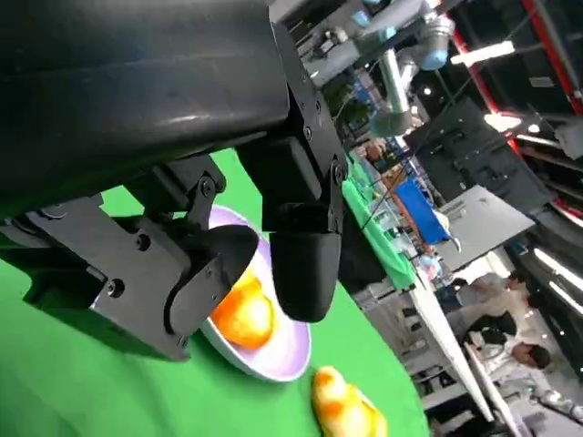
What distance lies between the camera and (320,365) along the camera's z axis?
451 mm

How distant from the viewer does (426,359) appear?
1.272 meters

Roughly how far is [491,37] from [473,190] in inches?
150.21

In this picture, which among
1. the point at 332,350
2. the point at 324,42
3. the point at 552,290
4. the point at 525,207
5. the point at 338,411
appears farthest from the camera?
the point at 552,290

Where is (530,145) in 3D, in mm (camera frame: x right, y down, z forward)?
(3548, -1138, 5382)

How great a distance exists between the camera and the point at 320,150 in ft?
0.411

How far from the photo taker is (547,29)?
3.505 meters

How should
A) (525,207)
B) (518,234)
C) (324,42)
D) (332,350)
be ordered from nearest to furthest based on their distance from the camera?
(332,350) → (518,234) → (324,42) → (525,207)

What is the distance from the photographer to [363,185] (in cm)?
131.5

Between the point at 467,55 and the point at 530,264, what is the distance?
3.103m

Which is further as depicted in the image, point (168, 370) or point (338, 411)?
point (338, 411)

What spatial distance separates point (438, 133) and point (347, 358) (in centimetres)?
231.0

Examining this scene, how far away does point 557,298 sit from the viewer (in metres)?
4.767

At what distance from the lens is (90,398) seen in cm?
19.3

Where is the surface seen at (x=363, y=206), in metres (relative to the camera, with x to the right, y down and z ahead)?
(0.206, -0.043, 1.117)

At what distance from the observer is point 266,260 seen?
45.6 cm

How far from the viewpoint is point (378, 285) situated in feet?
3.781

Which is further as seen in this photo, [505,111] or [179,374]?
[505,111]

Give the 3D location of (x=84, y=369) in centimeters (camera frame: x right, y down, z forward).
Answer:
(-11.9, 8.4, 19.9)

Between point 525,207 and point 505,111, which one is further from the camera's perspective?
point 505,111

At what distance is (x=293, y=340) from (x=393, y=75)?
4.693ft

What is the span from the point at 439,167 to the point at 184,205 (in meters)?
2.569

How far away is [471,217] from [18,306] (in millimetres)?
1665
